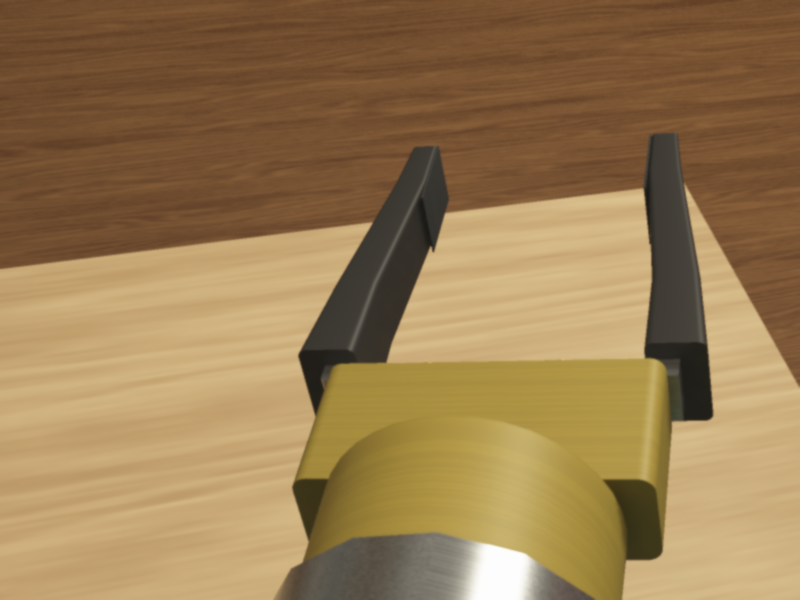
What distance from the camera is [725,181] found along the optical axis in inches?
87.60

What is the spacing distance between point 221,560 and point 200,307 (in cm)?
14.3

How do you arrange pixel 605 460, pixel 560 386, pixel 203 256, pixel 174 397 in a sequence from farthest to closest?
pixel 203 256, pixel 174 397, pixel 560 386, pixel 605 460

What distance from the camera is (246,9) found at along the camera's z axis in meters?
2.314

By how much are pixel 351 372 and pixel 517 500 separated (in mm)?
84

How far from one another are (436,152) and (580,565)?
0.612ft

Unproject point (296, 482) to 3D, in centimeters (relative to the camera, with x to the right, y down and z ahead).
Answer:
(-2.4, 4.3, 36.8)

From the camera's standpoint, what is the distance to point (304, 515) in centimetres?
37.5

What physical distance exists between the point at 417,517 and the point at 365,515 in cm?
1.3

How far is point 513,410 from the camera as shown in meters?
0.372

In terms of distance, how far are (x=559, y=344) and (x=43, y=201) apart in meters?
1.347

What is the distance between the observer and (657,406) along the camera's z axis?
0.366 metres

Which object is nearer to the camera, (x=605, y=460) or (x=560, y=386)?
(x=605, y=460)

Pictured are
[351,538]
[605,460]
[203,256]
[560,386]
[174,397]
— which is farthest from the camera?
[203,256]

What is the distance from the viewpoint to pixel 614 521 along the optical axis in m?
0.343

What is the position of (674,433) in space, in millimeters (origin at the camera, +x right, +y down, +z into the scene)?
(134, 65, 758)

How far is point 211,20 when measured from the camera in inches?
90.00

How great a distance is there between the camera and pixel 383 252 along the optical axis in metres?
0.438

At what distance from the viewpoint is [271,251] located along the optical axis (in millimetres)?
795

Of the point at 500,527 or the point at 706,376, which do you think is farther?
the point at 706,376

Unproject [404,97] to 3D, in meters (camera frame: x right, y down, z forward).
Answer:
(0.006, -0.291, 2.240)

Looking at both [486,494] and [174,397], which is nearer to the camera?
[486,494]
